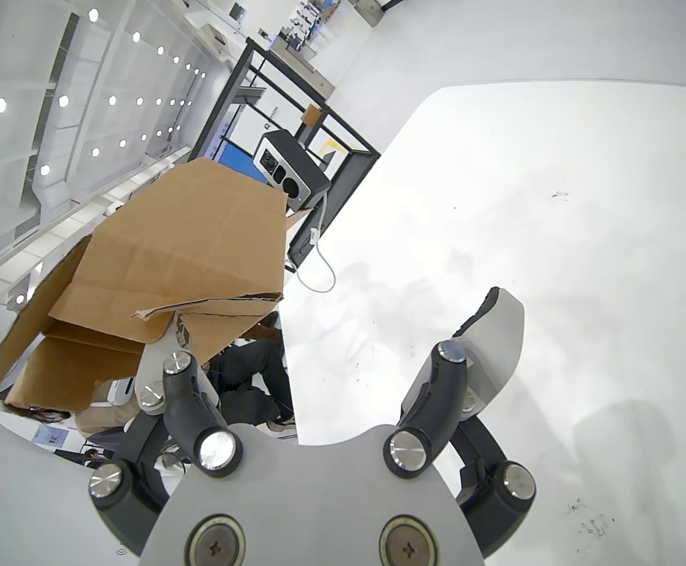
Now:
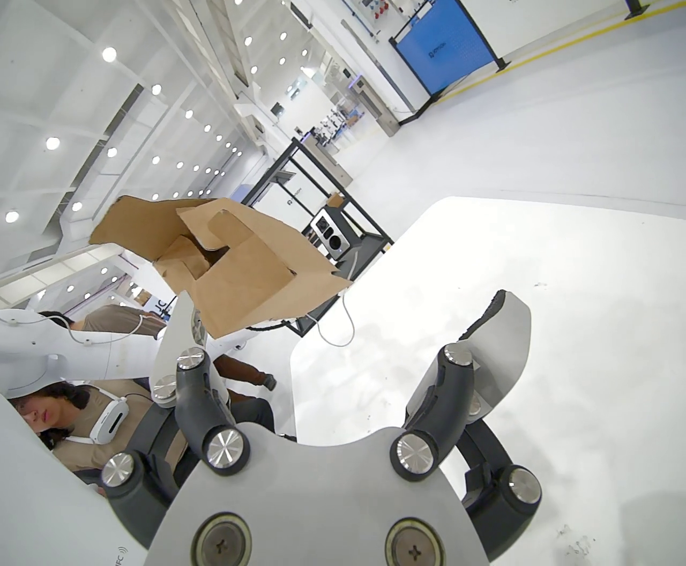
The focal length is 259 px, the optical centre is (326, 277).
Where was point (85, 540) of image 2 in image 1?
[85, 519]
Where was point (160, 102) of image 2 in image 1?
[101, 30]
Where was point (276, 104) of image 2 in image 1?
[235, 5]
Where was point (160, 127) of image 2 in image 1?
[107, 59]
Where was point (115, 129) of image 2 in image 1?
[60, 73]
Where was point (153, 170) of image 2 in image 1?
[112, 113]
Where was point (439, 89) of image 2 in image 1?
out of view
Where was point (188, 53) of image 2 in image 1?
out of view
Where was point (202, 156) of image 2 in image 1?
[162, 86]
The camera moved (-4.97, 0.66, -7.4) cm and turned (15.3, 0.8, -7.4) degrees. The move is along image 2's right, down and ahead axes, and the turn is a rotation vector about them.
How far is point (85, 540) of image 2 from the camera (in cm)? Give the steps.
In image 1: (85, 519)
Lens distortion: too large to triangulate
Depth by eye ≈ 27.2 cm
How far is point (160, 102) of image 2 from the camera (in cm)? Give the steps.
In image 1: (101, 30)
Lens distortion: too large to triangulate
Depth by eye ≈ 440.6 cm
